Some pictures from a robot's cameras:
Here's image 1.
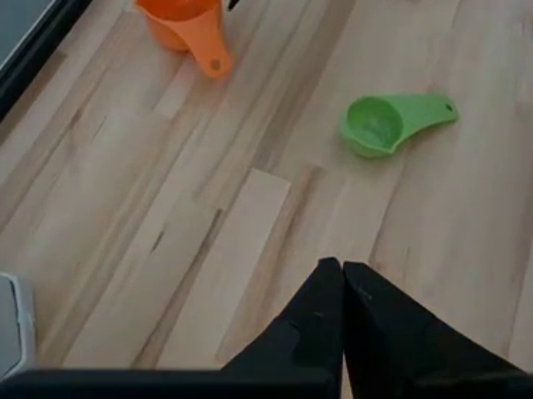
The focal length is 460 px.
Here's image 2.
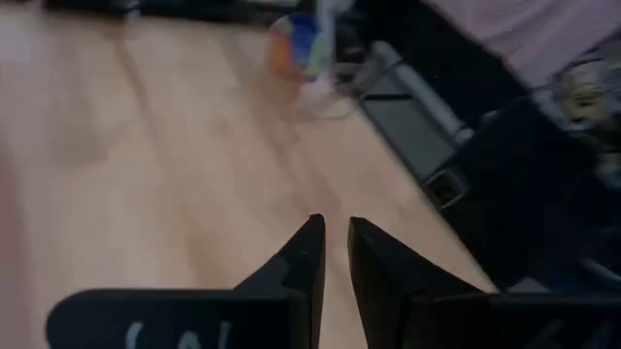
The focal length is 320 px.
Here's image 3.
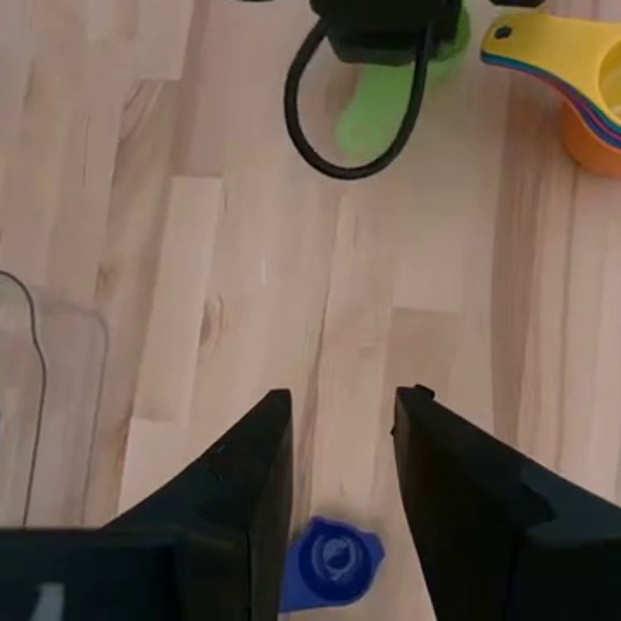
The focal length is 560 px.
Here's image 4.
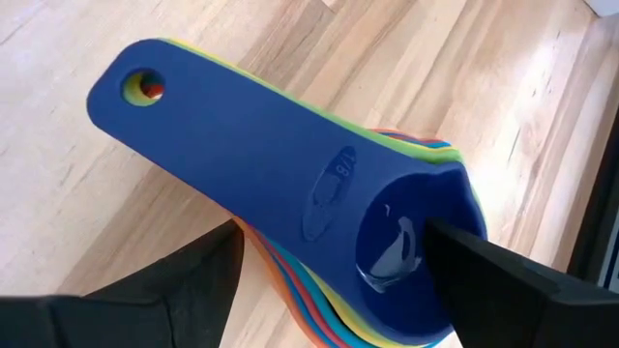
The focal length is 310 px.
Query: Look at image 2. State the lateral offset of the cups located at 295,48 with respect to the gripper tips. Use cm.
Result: Just about 3.7 cm left.
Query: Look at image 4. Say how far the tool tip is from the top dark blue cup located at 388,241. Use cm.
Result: About 1.8 cm straight-line.
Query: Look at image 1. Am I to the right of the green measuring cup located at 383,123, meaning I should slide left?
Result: Nope
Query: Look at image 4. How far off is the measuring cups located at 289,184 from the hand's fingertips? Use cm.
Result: Looks like 3.6 cm.
